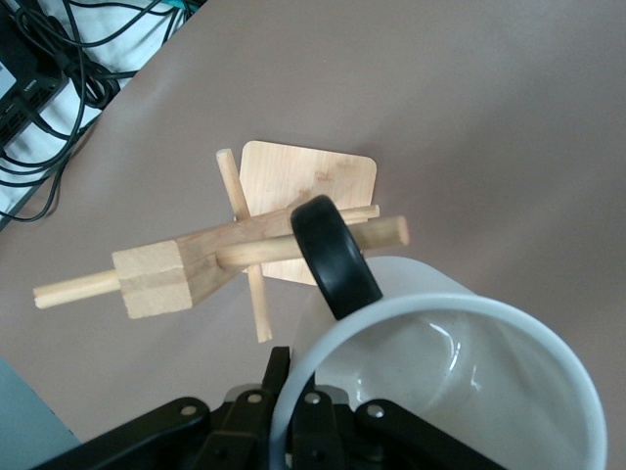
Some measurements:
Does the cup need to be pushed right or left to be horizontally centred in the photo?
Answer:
left
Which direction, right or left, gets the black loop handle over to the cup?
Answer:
right
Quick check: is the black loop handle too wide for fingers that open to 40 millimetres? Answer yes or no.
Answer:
no
